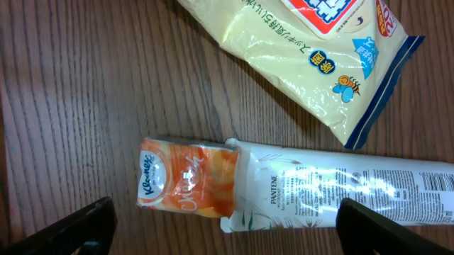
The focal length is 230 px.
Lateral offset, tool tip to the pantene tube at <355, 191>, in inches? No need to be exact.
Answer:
right: 4in
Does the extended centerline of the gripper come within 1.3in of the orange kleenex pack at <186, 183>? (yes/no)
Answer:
no
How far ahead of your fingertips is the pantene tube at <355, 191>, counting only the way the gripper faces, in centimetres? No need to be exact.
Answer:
about 6cm
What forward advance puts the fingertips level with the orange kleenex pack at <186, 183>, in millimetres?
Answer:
about 59mm
